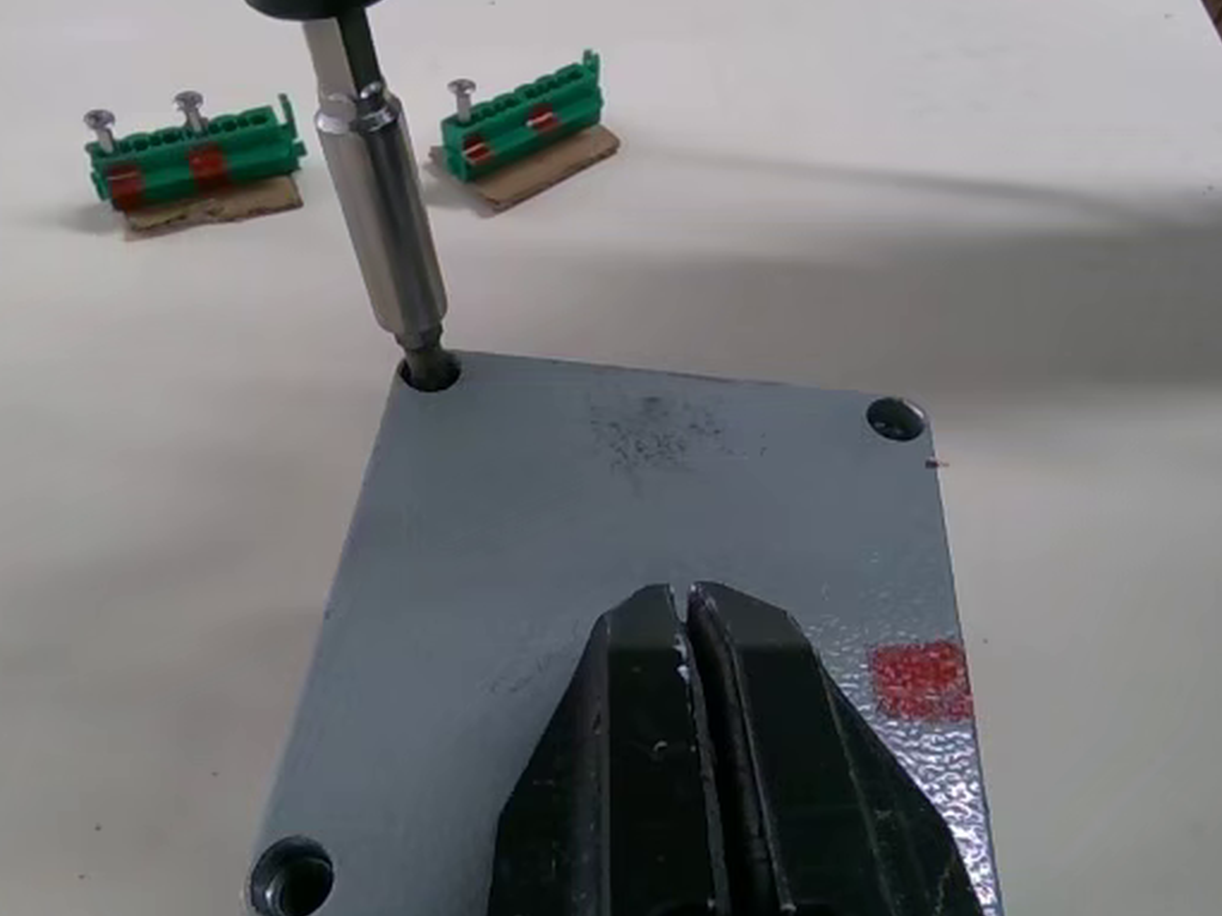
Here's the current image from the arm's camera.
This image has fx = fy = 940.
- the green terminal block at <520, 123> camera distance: 0.24 m
